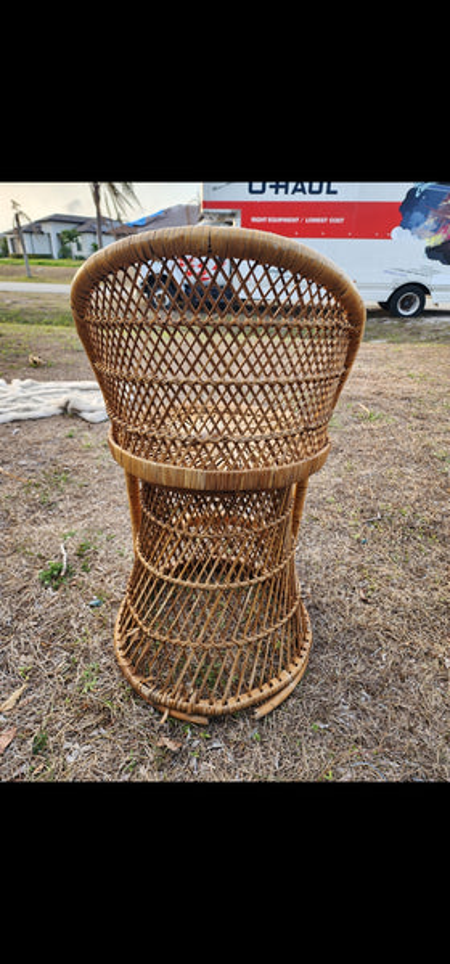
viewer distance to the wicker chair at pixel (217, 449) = 1041 mm.
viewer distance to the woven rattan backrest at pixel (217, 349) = 885 mm.
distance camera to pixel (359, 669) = 1315 mm.
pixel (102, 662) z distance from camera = 1301 mm.
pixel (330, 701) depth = 1230 mm.
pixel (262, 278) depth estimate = 823 mm.
